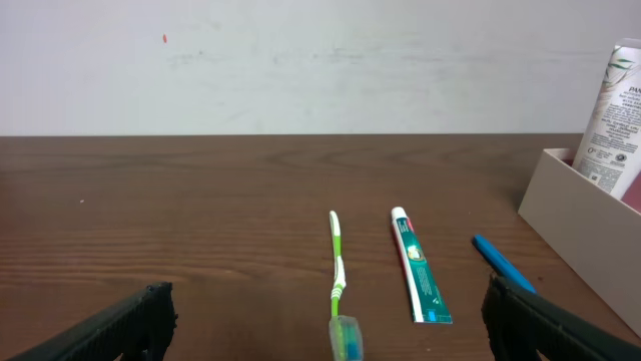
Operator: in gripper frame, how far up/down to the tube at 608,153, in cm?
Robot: 4.4 cm down
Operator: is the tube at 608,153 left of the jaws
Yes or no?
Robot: no
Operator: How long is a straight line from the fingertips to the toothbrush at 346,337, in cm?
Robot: 18.0 cm
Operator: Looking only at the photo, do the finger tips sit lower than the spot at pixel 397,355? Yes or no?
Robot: no
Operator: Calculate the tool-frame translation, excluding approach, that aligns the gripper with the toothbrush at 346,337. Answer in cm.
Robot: 1.9 cm to the right, 14.7 cm down
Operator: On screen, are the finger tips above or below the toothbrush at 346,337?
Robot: above
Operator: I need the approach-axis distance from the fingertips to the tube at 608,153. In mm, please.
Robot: 230 mm
